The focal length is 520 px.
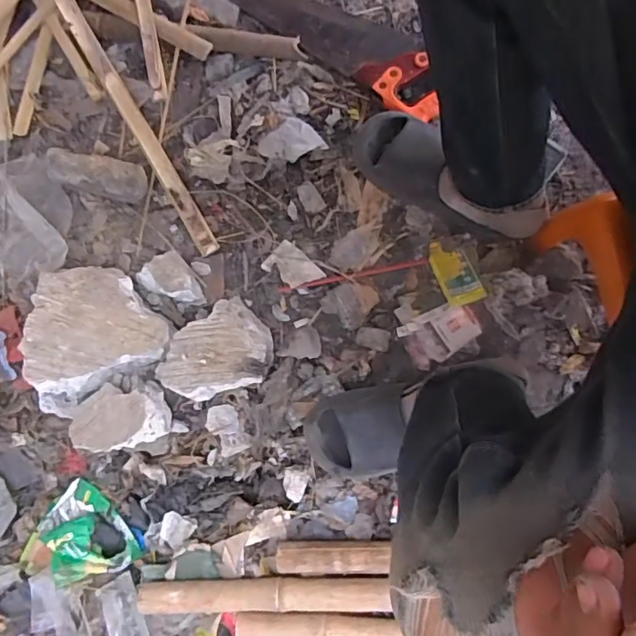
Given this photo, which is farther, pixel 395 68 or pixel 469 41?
pixel 395 68

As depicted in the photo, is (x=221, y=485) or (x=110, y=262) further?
(x=110, y=262)

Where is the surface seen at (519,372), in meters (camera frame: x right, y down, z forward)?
(0.272, 0.074, 0.709)

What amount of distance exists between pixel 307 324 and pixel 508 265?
1.013ft

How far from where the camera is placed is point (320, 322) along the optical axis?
797 millimetres

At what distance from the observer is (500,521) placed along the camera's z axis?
0.848ft

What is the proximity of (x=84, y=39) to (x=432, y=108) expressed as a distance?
581 mm

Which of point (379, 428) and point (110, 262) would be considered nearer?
point (379, 428)

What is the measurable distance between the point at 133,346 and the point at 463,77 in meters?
0.57

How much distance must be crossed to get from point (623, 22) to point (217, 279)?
0.59 m

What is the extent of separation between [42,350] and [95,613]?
15.43 inches

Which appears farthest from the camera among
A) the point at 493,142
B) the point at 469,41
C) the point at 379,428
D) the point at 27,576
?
the point at 27,576

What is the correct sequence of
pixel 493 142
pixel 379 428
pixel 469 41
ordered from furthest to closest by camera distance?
pixel 379 428 → pixel 493 142 → pixel 469 41

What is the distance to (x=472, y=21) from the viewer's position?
1.635 feet

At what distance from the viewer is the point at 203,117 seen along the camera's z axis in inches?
33.08

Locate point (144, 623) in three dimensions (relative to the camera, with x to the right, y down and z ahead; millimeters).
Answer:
(-246, 434, 745)

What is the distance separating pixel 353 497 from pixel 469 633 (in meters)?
0.53

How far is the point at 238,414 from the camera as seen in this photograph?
78.8cm

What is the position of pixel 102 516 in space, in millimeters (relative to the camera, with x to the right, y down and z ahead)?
(-331, 305, 805)

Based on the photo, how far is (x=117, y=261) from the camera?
854mm

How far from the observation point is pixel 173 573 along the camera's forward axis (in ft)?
2.48

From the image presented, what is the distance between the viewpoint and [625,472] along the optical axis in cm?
28.1

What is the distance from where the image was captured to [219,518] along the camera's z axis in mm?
772
